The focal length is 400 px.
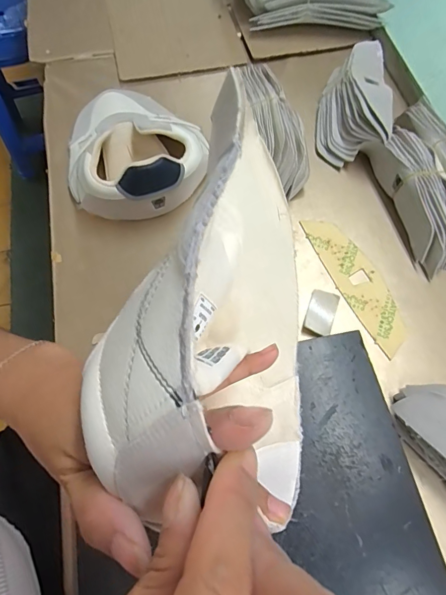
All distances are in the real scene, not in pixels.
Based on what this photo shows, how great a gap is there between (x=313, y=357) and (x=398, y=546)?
17.5 centimetres

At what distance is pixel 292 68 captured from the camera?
616mm

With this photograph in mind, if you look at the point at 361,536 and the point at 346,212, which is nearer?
the point at 361,536

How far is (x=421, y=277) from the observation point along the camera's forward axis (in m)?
0.47

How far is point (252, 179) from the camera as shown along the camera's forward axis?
0.898 feet

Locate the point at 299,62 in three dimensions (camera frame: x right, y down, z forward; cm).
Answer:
(12.0, -36.9, 62.1)

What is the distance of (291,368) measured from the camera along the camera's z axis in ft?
0.93

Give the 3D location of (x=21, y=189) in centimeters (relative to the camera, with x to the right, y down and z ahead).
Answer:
(-70.8, -38.0, 139.2)

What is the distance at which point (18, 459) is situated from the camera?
421 mm

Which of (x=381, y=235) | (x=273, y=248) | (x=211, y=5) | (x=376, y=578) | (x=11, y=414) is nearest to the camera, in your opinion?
(x=11, y=414)

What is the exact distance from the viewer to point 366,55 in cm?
55.4

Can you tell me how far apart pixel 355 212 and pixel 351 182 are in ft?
0.17

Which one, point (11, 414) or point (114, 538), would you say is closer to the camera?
point (114, 538)

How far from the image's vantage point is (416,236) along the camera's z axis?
0.47 metres

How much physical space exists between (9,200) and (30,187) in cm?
8.4

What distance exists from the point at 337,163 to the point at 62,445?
49.1 cm

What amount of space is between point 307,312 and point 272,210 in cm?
19.2

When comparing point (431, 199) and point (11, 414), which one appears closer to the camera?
point (11, 414)

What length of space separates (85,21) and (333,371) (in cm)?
68.1

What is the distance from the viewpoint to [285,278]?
0.29m

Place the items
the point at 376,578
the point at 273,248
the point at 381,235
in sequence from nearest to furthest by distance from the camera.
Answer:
1. the point at 273,248
2. the point at 376,578
3. the point at 381,235

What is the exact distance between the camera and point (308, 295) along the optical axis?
456mm

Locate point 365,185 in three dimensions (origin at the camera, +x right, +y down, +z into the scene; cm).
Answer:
(19.1, -15.0, 52.9)
